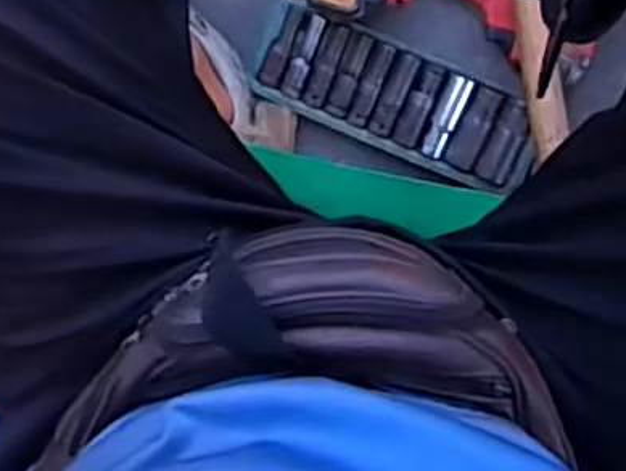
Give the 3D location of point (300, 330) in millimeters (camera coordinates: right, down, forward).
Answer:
(-6, 44, 460)

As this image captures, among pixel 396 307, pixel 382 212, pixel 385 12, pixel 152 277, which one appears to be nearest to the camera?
pixel 396 307

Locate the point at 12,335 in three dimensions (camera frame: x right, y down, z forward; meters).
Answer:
(-0.155, 0.051, 0.521)

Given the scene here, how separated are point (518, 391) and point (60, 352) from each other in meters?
0.24

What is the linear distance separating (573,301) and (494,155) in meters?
0.42

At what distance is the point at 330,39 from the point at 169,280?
1.384 feet

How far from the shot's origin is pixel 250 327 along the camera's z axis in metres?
0.46

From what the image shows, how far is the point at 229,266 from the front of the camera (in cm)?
44.8

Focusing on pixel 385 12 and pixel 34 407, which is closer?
pixel 34 407

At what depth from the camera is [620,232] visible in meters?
0.46

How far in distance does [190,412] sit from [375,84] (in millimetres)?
503

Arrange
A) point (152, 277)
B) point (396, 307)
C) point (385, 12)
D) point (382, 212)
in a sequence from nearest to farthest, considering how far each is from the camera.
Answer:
point (396, 307) → point (152, 277) → point (382, 212) → point (385, 12)

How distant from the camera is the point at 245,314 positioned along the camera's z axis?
0.45m

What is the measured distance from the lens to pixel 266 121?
90.2 centimetres

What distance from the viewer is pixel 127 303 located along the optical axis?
0.53 m

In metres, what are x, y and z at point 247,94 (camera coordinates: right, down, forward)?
(-0.060, -0.130, 0.894)

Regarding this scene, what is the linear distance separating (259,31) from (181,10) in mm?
138

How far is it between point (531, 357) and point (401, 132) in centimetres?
42.6

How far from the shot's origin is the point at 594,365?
0.49 metres

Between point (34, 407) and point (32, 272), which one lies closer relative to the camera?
point (32, 272)

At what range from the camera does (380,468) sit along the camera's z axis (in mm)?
413

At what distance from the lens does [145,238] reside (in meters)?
0.52

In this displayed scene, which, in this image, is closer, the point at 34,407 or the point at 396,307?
the point at 396,307
